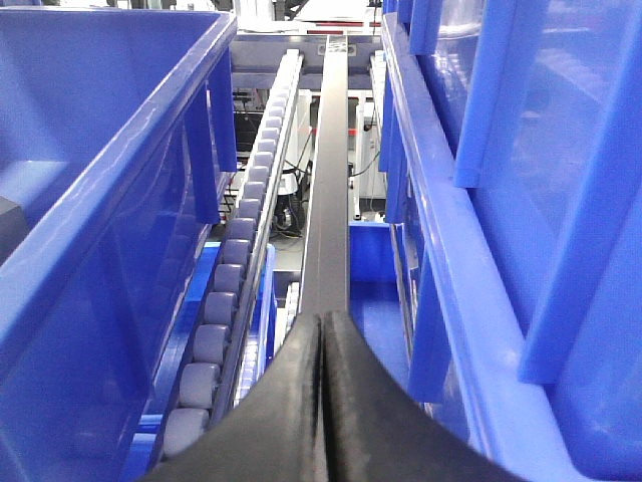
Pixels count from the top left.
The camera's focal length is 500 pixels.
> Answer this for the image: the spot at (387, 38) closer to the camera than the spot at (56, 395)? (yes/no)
No
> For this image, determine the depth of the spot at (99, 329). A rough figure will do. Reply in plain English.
Somewhere near 9 inches.
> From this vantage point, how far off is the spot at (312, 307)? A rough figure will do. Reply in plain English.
It's about 14 inches away.
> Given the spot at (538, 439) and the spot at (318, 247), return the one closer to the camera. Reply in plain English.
Should be the spot at (538, 439).
